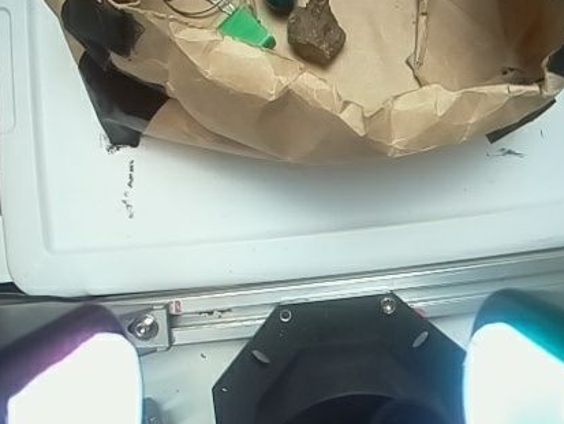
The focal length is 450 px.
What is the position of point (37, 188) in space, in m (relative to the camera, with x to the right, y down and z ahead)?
(-0.163, -0.015, 0.297)

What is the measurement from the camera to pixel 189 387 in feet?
0.989

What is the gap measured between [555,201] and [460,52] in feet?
0.377

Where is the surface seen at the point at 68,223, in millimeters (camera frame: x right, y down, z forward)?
(-140, 8, 296)

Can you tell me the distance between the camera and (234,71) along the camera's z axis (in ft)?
0.568

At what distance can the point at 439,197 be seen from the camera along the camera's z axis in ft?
0.942

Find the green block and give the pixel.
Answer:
(245, 28)

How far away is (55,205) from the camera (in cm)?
29.6

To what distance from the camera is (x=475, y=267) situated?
0.946 ft

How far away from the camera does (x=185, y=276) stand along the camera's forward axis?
0.293 metres

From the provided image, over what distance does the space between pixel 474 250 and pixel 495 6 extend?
0.154 metres

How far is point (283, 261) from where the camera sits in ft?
0.954

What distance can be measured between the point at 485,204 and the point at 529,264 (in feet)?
0.158

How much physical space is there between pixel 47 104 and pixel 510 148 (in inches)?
12.11

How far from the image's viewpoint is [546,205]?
284 millimetres
